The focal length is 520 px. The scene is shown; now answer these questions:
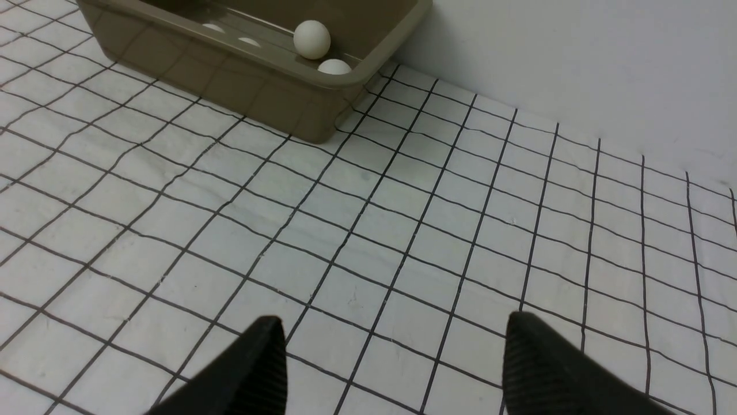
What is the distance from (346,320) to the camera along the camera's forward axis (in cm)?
35.9

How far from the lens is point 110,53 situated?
19.82 inches

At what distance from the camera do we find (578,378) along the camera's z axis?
0.086 meters

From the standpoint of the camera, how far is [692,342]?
402 millimetres

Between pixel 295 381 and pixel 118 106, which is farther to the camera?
pixel 118 106

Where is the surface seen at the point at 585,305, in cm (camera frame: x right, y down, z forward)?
(16.0, 6.9, 40.7)

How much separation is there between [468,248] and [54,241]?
0.304 meters

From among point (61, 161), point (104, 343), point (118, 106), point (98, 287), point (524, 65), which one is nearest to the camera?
point (104, 343)

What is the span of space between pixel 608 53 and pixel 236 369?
1.755ft

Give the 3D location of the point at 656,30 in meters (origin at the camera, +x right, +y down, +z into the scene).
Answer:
(0.260, -0.175, 0.493)

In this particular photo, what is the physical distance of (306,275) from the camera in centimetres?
37.7

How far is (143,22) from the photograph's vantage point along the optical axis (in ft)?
1.447

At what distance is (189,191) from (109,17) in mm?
180

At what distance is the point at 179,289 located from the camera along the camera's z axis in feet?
1.150

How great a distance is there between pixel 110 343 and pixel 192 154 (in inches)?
7.06

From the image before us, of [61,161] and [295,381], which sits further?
[61,161]

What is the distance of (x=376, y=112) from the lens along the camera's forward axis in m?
0.539

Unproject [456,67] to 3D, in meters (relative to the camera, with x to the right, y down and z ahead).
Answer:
(0.087, -0.169, 0.593)

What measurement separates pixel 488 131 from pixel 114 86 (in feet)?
1.209

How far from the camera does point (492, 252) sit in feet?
1.410

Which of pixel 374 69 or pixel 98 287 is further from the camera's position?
pixel 374 69

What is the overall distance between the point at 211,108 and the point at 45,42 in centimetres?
18.4

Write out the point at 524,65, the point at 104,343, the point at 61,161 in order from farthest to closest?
1. the point at 524,65
2. the point at 61,161
3. the point at 104,343
